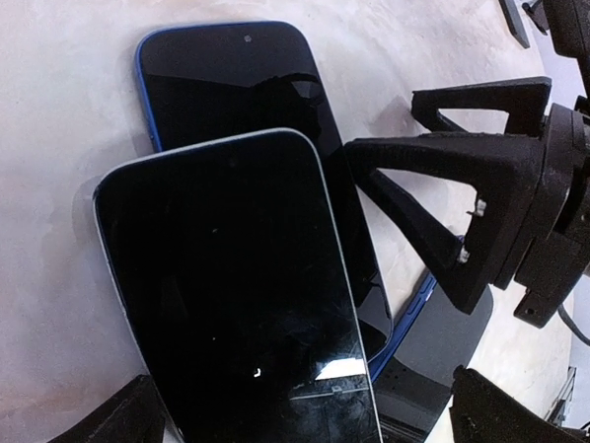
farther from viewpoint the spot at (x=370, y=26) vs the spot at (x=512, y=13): spot at (x=512, y=13)
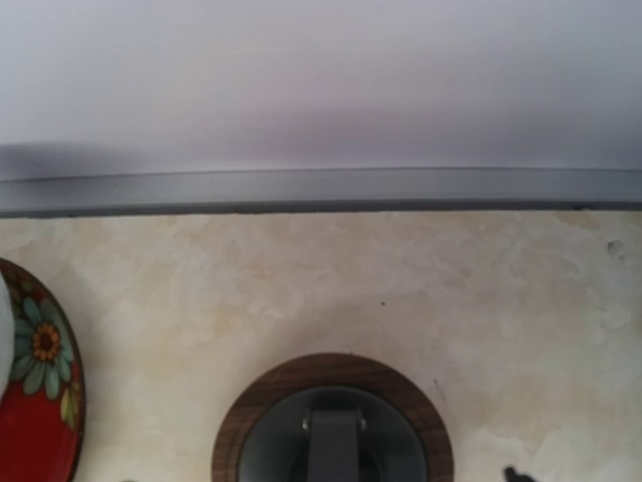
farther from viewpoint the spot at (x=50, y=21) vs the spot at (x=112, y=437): spot at (x=112, y=437)
